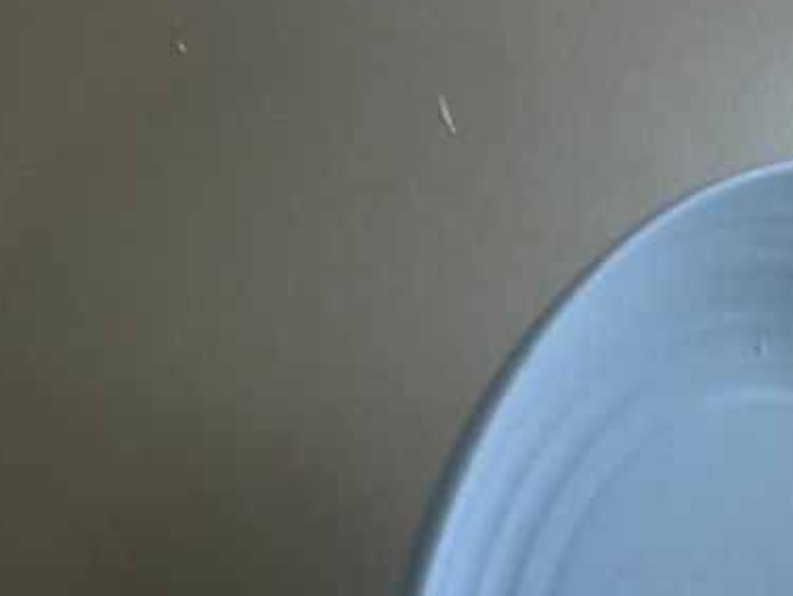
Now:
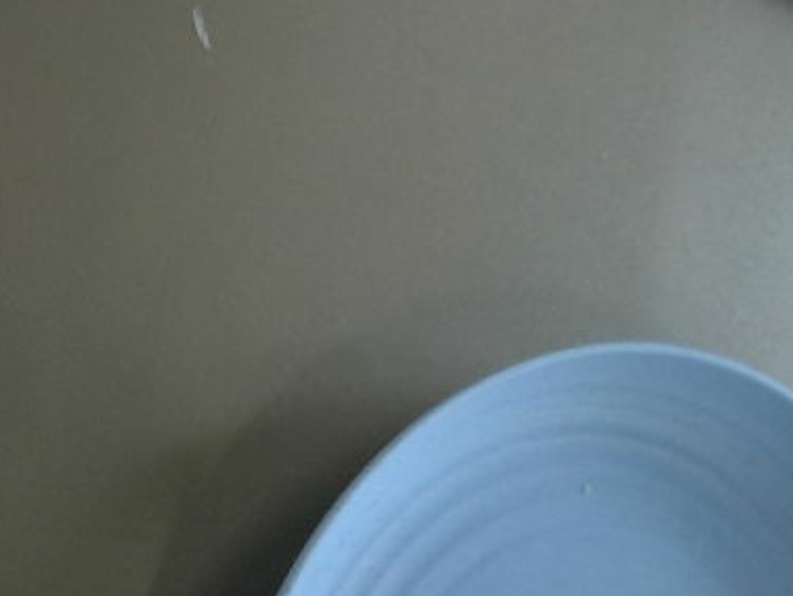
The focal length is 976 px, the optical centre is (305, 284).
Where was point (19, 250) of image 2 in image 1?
[331, 346]
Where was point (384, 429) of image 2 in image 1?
hidden
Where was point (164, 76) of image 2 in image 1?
[422, 168]
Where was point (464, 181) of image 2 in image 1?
hidden
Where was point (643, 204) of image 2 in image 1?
out of view
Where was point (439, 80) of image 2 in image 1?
[637, 134]
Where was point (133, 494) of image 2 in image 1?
hidden
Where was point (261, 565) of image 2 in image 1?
hidden
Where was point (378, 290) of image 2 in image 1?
hidden
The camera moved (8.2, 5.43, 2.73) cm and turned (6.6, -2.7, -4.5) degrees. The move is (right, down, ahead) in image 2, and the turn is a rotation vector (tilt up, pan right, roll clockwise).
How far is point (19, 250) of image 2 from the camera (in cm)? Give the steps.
Same point in image 1: (331, 346)
Lens distortion: small
With the camera's turn undone = (331, 346) rotated by (-6.6, 2.7, 4.5) degrees = (368, 464)
Shift in x = 368 - 19 = 349 px
Pixels from centre = 368 - 305 = 63 px
Depth = (focal length * move right - pixels from centre * move ahead) / shift = (976 * 8.2 - 63 * 2.73) / 349 = (8003.2 - 171.99) / 349 = 7831.21 / 349 = 22.4 cm
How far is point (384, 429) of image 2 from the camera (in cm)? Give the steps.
Same point in image 1: hidden, so can't triangulate
Depth ~ 25.0 cm
